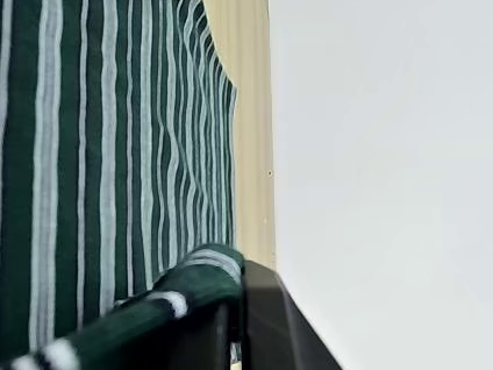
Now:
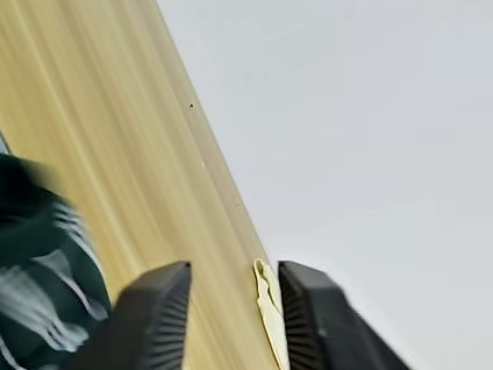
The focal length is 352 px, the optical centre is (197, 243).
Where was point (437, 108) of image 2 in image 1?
[463, 264]
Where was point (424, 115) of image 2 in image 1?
[452, 265]
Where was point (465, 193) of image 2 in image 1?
[465, 339]
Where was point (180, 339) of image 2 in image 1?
moved
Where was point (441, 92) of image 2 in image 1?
[470, 253]
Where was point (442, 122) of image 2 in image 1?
[464, 276]
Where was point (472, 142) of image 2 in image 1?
[483, 301]
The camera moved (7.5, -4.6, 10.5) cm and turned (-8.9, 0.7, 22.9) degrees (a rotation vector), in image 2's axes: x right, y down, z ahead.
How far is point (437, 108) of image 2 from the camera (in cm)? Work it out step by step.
In image 1: (463, 264)
Lens distortion: small
Without the rotation = (463, 264) rotated by (8.9, -0.7, -22.9) degrees = (439, 104)
Parallax in y = 104 − 108 = -4 px, too small to triangulate
Depth ≈ 49.4 cm
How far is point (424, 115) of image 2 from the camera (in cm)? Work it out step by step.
In image 1: (452, 265)
Lens distortion: small
Without the rotation = (452, 265) rotated by (8.9, -0.7, -22.9) degrees = (429, 110)
Parallax in x = 429 − 424 = 5 px, too small to triangulate
Depth ≈ 49.9 cm
